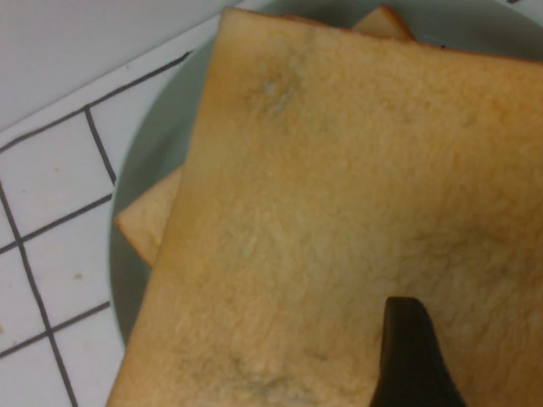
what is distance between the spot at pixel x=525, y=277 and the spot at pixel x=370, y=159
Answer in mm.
47 mm
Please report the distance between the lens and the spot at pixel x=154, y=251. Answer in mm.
174 mm
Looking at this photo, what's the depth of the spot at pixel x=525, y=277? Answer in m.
0.117 m
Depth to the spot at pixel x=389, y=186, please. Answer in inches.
5.1 in
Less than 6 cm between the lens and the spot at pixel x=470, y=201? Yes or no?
no
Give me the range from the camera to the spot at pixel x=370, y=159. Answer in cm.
13.2 cm
